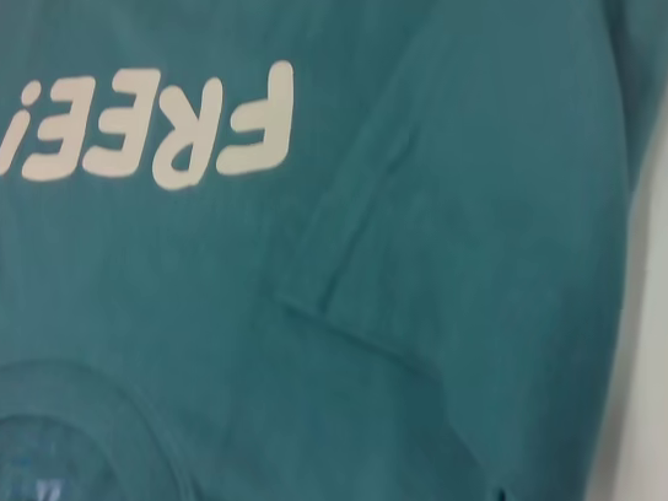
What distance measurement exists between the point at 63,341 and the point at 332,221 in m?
0.138

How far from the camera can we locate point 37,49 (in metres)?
0.399

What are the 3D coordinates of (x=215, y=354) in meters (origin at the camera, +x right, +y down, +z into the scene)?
(-0.046, 0.040, 0.288)

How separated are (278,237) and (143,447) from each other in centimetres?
9.7

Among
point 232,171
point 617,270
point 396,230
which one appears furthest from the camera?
point 232,171

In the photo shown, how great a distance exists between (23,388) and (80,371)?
3.3 centimetres

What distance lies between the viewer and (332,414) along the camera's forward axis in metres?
0.258

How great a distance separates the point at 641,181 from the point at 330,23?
14.2 centimetres

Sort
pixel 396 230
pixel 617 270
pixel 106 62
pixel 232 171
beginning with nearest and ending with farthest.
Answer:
pixel 617 270
pixel 396 230
pixel 232 171
pixel 106 62

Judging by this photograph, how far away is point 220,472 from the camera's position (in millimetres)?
272

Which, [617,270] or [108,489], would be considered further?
[108,489]

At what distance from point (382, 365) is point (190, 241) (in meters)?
0.105

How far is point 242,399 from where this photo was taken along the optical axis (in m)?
0.277

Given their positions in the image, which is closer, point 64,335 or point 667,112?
point 667,112

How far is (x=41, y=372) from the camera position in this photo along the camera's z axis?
33.1 centimetres

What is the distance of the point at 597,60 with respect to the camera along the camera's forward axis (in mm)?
244

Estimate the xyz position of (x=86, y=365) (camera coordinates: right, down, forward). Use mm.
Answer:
(-105, 49, 319)

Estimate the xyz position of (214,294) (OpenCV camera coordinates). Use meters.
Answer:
(-0.048, 0.017, 0.297)

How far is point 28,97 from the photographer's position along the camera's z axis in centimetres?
39.0

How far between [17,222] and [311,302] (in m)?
0.176

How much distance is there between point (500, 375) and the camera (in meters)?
0.230

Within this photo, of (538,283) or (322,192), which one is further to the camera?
(322,192)

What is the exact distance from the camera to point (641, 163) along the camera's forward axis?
234mm
